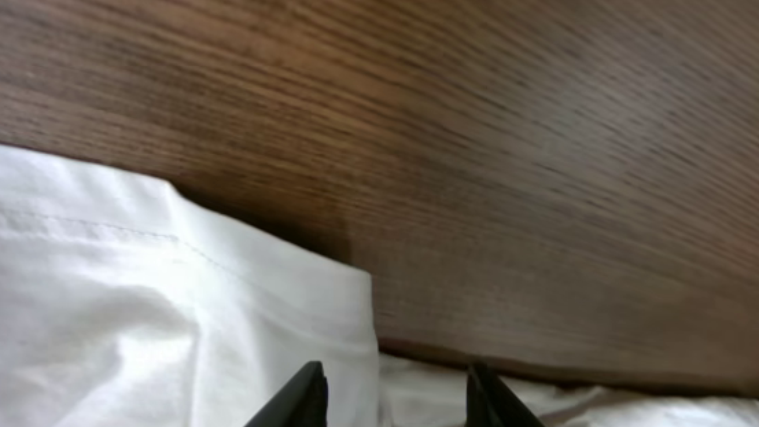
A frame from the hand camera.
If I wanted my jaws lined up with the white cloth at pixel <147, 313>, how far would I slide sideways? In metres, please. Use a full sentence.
The left/right displacement of the white cloth at pixel <147, 313> relative to the tool tip is 0.075 m left.
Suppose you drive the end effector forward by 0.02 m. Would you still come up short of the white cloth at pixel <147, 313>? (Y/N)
Y
